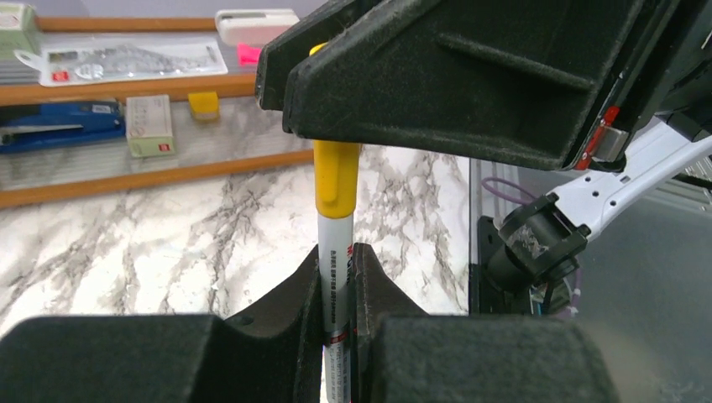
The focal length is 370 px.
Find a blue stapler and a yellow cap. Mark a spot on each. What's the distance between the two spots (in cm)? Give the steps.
Blue stapler: pixel (40, 126), depth ≈ 45.7 cm
Yellow cap: pixel (334, 154), depth ≈ 8.8 cm
Offset in the image plane ≈ 40.8 cm
Depth offset = 45.7 − 8.8 = 36.9 cm
Total distance = √(offset in the image plane² + depth offset²) = √(40.8² + 36.9²) = 55.0 cm
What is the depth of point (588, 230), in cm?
37.4
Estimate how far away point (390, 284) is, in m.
0.097
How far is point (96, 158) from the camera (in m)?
0.485
